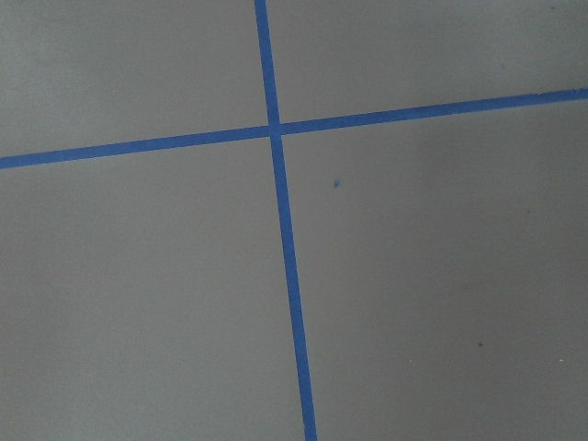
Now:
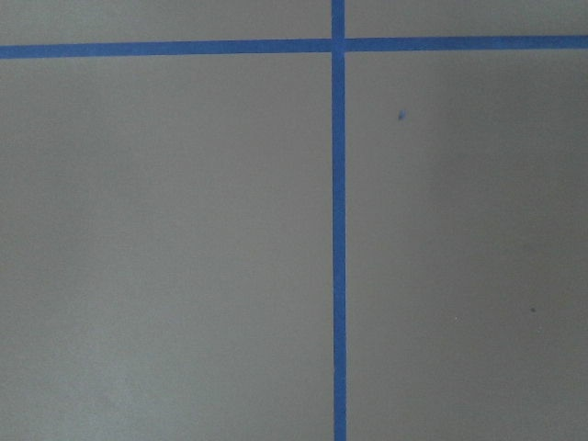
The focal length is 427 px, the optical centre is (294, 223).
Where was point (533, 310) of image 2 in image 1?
[481, 345]
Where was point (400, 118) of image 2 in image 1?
[336, 186]
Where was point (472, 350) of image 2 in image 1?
[432, 391]
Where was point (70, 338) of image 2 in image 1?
[52, 422]
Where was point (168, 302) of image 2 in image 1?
[143, 377]
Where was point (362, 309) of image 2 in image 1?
[324, 362]
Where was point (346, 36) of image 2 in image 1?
[281, 122]
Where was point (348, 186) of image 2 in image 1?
[298, 250]
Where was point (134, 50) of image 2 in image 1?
[97, 152]
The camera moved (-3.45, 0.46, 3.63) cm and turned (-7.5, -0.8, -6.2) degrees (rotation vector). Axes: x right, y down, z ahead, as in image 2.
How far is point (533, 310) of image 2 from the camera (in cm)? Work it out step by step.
Match in image 1: (481, 345)
Lens distortion: small
Without the rotation = (481, 345) rotated by (7.5, 0.8, 6.2) degrees = (471, 306)
Parallax in x = 471 - 533 = -62 px
Pixels from centre = 471 - 294 = 177 px
Depth = (focal length · move right - pixels from centre · move ahead) / parallax = (427 · (-3.45) - 177 · 3.63) / (-62) = (-1473.15 - 642.51) / (-62) = -2115.66 / (-62) = 34.1 cm
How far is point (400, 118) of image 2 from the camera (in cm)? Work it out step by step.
Match in image 1: (336, 186)
Lens distortion: small
Without the rotation = (336, 186) rotated by (7.5, 0.8, 6.2) degrees = (350, 134)
Parallax in x = 350 - 400 = -50 px
Pixels from centre = 350 - 294 = 56 px
Depth = (focal length · move right - pixels from centre · move ahead) / parallax = (427 · (-3.45) - 56 · 3.63) / (-50) = (-1473.15 - 203.28) / (-50) = -1676.43 / (-50) = 33.5 cm
